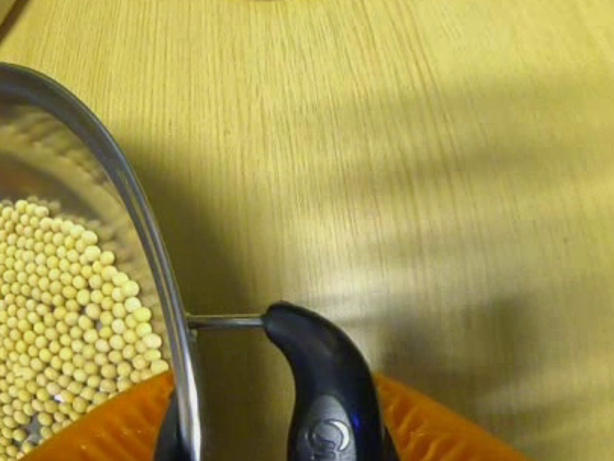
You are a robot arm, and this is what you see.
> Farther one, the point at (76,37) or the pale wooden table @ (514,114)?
The point at (76,37).
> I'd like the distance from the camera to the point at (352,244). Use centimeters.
Approx. 19.4 cm.
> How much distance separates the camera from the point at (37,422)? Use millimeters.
Approx. 170 mm.
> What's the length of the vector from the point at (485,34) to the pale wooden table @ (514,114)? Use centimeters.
Approx. 5.2 cm.
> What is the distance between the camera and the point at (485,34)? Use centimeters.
Approx. 20.6 cm.
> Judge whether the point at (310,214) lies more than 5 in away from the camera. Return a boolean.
True
